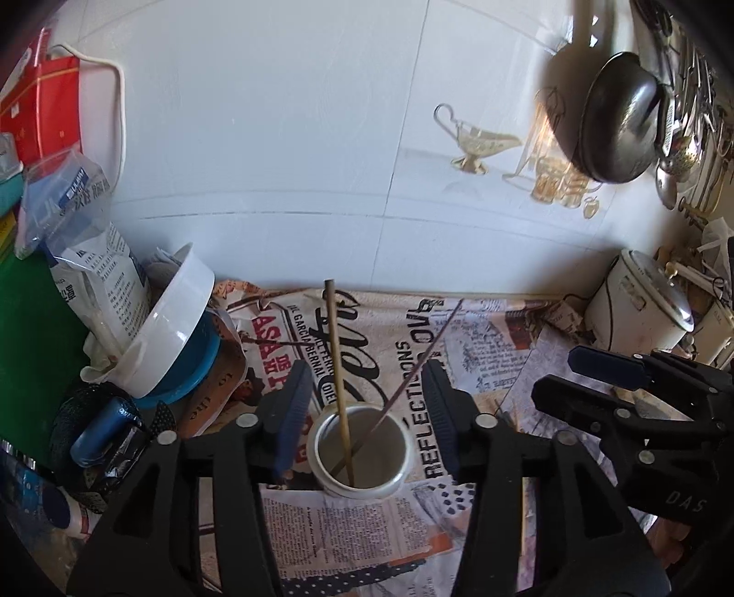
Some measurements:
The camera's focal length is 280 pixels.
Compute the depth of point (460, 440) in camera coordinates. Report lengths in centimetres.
about 7.1cm
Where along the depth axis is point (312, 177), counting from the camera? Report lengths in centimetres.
about 29.9cm
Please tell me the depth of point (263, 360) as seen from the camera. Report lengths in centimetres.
about 36.1cm
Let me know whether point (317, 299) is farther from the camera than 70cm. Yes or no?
no
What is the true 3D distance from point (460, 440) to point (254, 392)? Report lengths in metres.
about 0.315m
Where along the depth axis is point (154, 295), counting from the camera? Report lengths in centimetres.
about 26.3cm
